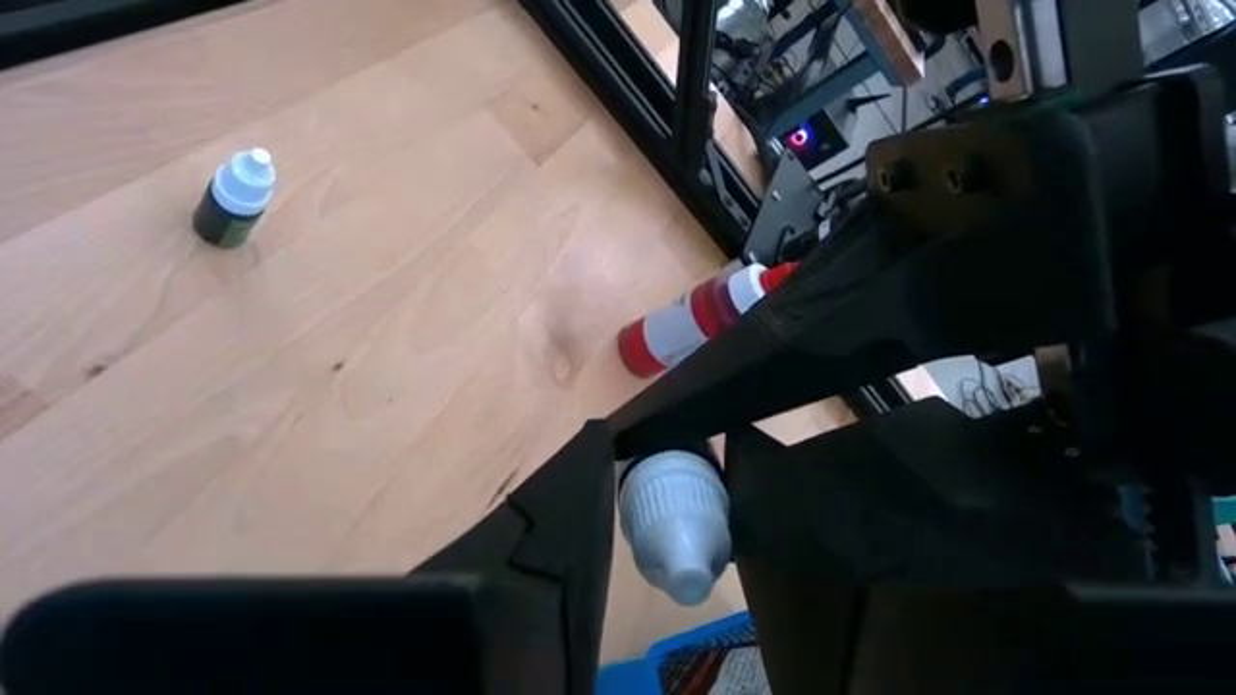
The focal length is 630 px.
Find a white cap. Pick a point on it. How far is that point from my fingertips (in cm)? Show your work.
Where the fingertips would meet: at (676, 450), depth ≈ 10.9 cm
White cap: at (671, 499), depth ≈ 9.3 cm
Ahead = object depth - fingertip depth = 9.3 - 10.9 = -1.6 cm
Right of the fingertips ≈ -0.2 cm
Down from the fingertips ≈ 0.4 cm
Distance = sqrt(ahead^2 + right^2 + down^2) = sqrt((-1.6)^2 + (-0.2)^2 + 0.4^2) = 1.7 cm
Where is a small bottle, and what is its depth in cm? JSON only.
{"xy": [238, 194], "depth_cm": 21.3}
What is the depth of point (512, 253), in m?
0.33
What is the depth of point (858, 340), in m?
0.10
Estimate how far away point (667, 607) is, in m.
0.31
